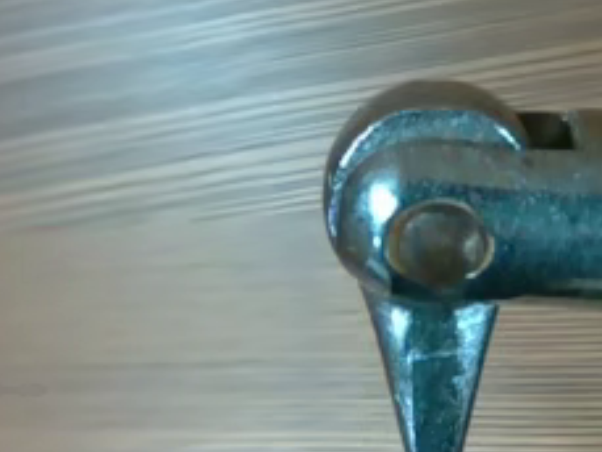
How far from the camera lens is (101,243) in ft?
0.831

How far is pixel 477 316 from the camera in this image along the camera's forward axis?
0.073 metres

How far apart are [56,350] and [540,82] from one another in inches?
6.32

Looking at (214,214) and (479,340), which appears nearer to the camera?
(479,340)

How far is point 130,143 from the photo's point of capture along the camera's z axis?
244 millimetres

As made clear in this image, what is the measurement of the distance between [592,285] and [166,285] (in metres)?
0.192

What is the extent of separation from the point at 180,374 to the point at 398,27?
117mm

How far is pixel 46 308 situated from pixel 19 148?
4.7 cm

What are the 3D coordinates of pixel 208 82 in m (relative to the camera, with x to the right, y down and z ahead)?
(-0.023, -0.037, 0.233)

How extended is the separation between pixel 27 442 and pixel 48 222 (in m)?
0.071

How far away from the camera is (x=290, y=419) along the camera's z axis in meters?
0.245

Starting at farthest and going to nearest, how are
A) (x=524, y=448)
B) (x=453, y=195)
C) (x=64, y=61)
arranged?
(x=64, y=61) → (x=524, y=448) → (x=453, y=195)

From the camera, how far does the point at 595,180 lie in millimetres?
65

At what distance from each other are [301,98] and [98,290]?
0.083 meters

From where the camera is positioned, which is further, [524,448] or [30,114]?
[30,114]

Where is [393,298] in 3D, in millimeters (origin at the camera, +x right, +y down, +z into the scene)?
(8, 6, 72)

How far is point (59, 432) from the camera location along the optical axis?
27.2 cm

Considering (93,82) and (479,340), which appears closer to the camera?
(479,340)

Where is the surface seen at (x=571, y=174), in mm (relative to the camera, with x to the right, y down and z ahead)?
(21, -4, 65)

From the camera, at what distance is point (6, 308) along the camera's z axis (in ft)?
0.880

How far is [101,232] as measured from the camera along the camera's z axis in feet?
0.829

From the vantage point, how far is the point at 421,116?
69 mm

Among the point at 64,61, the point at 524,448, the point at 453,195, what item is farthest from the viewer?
the point at 64,61
